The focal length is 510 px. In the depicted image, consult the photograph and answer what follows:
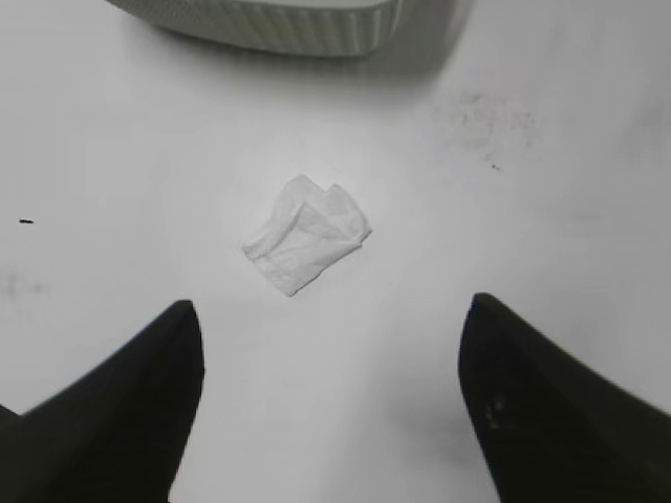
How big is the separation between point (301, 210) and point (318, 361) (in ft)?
0.294

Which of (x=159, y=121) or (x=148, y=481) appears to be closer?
(x=148, y=481)

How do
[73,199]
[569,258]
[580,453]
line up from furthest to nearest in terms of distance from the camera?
1. [73,199]
2. [569,258]
3. [580,453]

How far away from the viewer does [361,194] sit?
30.7 cm

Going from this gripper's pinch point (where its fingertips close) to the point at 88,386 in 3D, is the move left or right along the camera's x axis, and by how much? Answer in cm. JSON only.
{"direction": "left", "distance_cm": 3.8}

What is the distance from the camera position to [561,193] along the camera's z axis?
0.966 feet

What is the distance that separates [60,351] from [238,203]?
0.477 feet

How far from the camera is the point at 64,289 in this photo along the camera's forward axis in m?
0.326

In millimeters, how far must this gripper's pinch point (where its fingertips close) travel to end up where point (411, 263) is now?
186

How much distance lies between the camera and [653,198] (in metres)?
0.288

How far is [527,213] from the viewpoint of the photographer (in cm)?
29.6

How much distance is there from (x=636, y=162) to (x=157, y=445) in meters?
0.291

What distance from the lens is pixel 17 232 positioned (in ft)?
1.089

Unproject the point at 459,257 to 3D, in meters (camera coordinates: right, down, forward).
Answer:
(0.071, 0.014, 0.298)

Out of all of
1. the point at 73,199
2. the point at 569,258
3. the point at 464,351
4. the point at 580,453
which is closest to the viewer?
the point at 580,453

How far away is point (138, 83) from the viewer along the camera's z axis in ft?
1.079

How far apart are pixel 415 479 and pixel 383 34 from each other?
246 millimetres

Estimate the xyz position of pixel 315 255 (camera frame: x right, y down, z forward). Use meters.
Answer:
(-0.013, 0.013, 0.297)

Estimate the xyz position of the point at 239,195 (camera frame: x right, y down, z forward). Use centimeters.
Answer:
(-6.0, -2.3, 31.6)

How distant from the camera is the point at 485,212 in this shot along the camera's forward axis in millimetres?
298

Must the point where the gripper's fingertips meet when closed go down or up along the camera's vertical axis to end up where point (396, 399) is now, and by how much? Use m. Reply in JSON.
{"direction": "down", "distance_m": 0.071}

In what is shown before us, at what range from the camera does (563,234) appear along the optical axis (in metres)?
0.293

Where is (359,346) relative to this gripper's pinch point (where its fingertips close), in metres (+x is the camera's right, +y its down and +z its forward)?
(0.014, 0.041, 0.180)

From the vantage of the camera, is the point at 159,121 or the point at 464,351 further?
the point at 159,121

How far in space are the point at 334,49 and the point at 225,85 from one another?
0.077 meters

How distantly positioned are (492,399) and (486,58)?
0.251m
